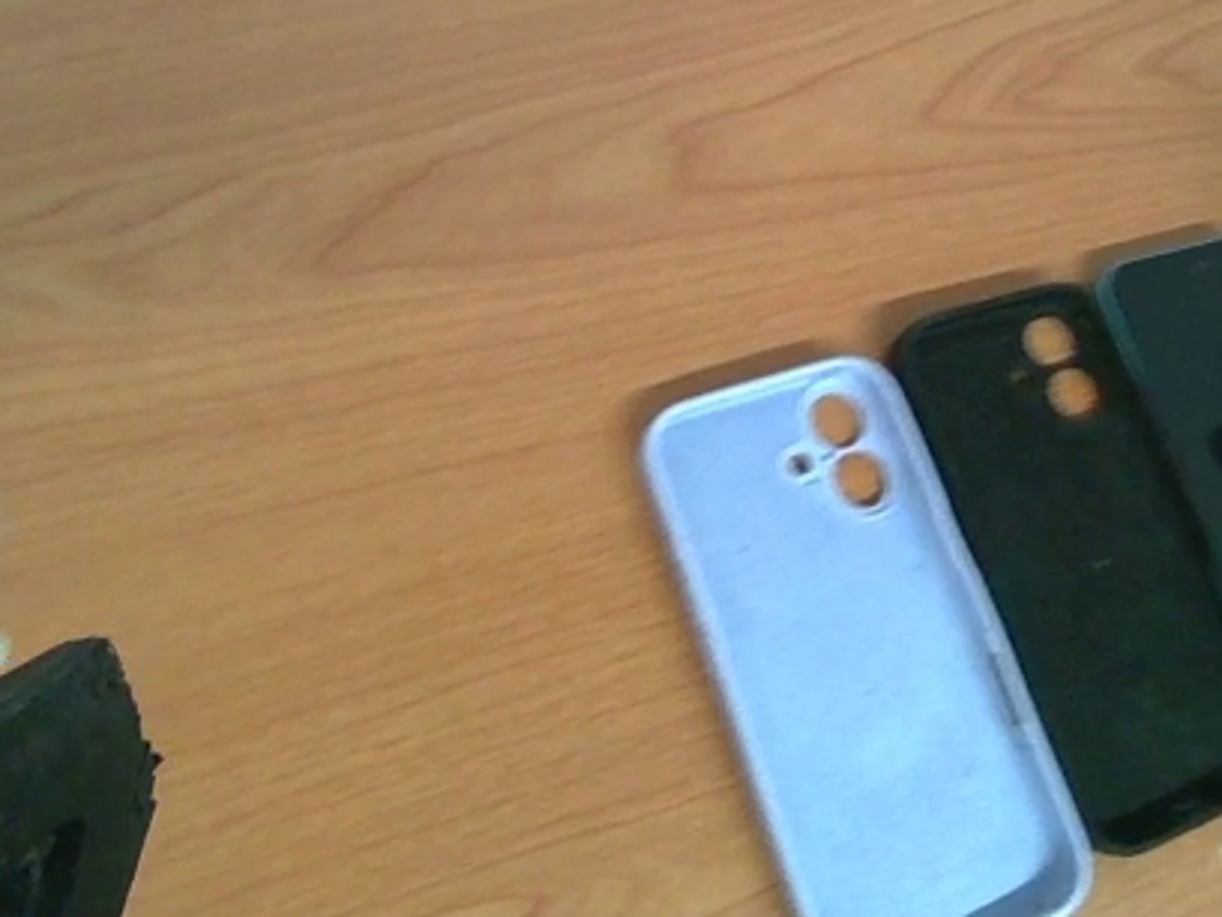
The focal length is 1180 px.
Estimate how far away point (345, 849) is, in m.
0.262
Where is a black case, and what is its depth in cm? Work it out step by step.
Position in the image: (1070, 507)
Edges: (986, 303), (1203, 820)
Size in pixels = sqrt((1203 - 986)^2 + (820 - 303)^2) = 561 px
Actual size ≈ 15.2 cm
Depth = focal length * actual size / size in pixels = 1180 * 15.2 / 561 = 32.0 cm
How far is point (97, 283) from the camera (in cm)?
29.5
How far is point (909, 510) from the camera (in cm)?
32.4
